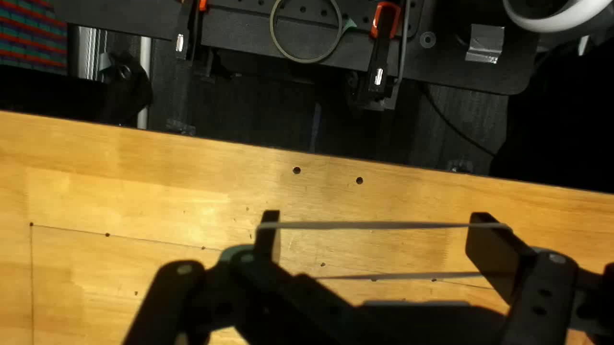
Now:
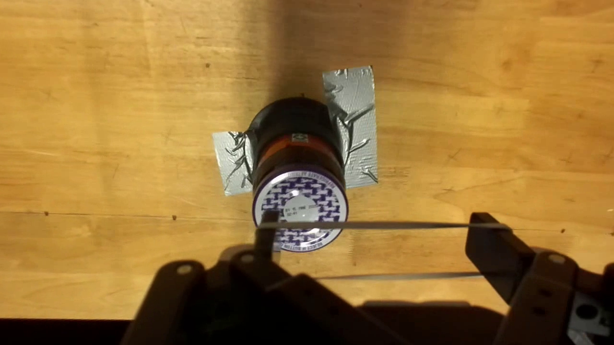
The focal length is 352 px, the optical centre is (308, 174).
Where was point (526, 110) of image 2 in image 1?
out of view
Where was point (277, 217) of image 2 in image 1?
on the gripper
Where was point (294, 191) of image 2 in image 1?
out of view
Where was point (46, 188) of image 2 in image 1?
out of view
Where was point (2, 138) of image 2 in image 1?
out of view
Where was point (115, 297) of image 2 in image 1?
out of view
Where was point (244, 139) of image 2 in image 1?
out of view
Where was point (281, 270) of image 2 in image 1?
on the gripper
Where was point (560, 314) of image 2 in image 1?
on the gripper
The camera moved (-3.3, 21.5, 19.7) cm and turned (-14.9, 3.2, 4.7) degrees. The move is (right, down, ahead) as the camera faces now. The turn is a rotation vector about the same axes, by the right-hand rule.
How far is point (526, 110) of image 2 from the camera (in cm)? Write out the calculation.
Same point in image 1: out of view, so can't triangulate
Depth by eye ≈ 36.1 cm
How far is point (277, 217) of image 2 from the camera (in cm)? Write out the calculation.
Same point in image 1: it moves with the camera, so can't triangulate
Depth by eye ≈ 15.0 cm
